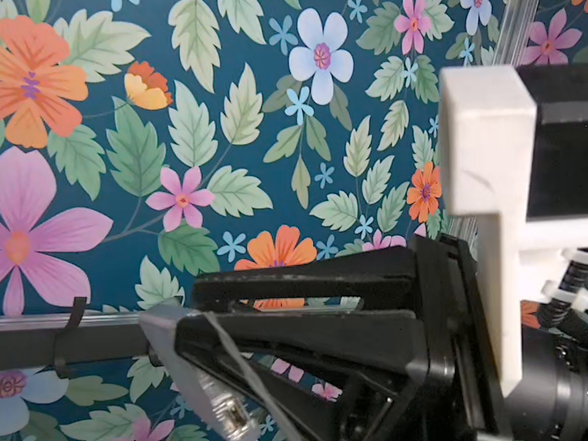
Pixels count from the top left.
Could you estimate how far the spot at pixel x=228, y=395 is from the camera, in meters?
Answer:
Approximately 0.182 meters.
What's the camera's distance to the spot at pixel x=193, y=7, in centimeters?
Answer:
I'd say 48.7 centimeters.
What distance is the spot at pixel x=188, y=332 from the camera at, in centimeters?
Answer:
Roughly 16.8 centimeters from the viewpoint.
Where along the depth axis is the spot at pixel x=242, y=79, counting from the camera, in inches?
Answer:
It's 20.6 inches away.
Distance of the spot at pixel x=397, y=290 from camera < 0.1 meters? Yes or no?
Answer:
No.
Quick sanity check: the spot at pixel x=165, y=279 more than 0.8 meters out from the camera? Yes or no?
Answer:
No.
